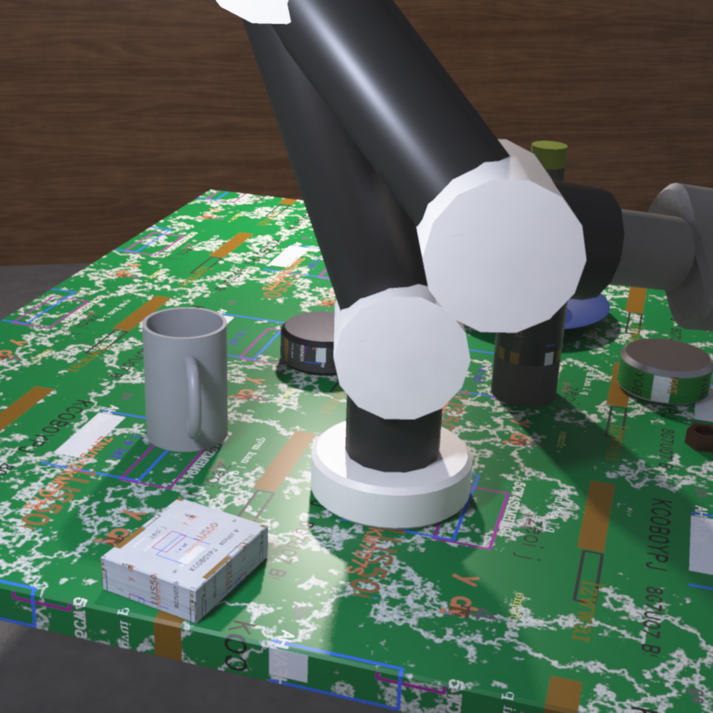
Q1. Find the distance between the mug near (185,378) and the camera.
A: 89.0 cm
B: 52.8 cm
A1. A: 89.0 cm

Q2. the depth at the box near (185,559)?
A: 41.6 cm
B: 73.2 cm
A2. B: 73.2 cm

Q3. Do you think the can near (665,372) or point (445,477) is closer to the camera?
A: the can near (665,372)
B: point (445,477)
A3. B: point (445,477)

Q4. At what distance from the camera does point (267,348) appear?
A: 56.4 cm
B: 111.6 cm
C: 28.5 cm
A4. B: 111.6 cm

Q5. Where along the depth axis is the nut near (700,437), counting from the camera?
A: 94.5 cm
B: 50.5 cm
C: 27.0 cm
D: 14.4 cm
A5. A: 94.5 cm

